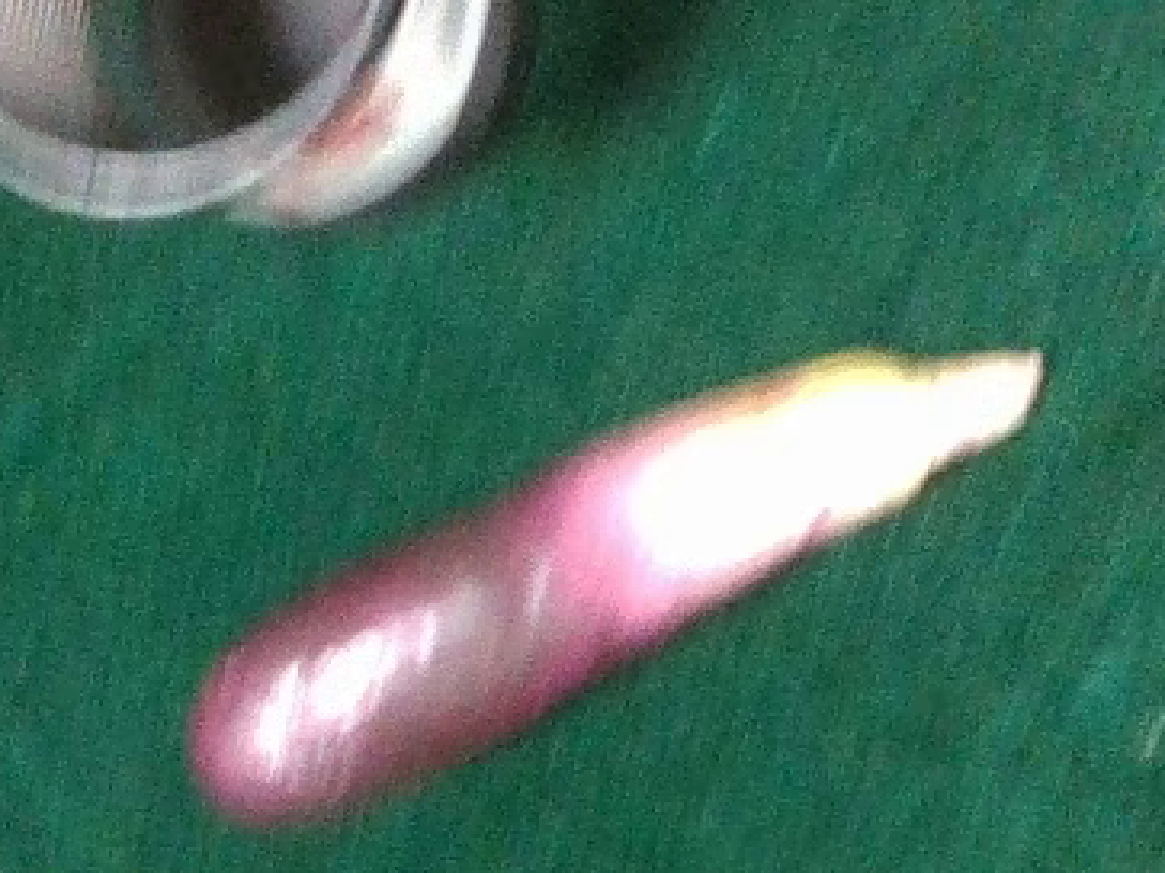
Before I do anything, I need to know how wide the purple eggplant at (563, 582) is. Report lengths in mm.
39mm
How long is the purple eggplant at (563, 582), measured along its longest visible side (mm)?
170mm
